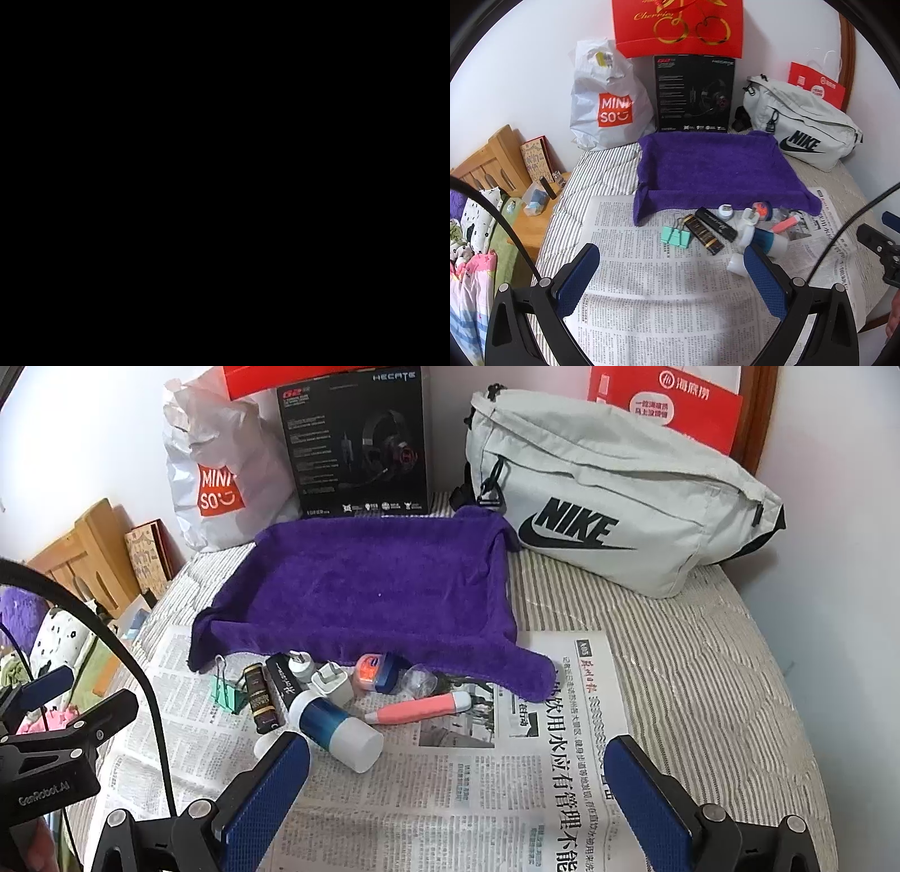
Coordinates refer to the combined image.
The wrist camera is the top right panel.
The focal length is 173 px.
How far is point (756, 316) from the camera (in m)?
0.170
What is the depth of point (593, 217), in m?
0.292
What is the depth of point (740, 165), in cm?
37.1
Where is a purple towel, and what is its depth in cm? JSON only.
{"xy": [714, 166], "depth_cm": 37.1}
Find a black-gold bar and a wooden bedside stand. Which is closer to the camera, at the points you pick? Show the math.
Black-gold bar: pixel (704, 234), depth ≈ 25.8 cm
Wooden bedside stand: pixel (535, 219), depth ≈ 50.1 cm
Comparison: 25.8 < 50.1
Closer to the camera: black-gold bar
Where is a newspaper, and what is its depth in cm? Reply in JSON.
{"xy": [663, 281], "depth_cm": 21.7}
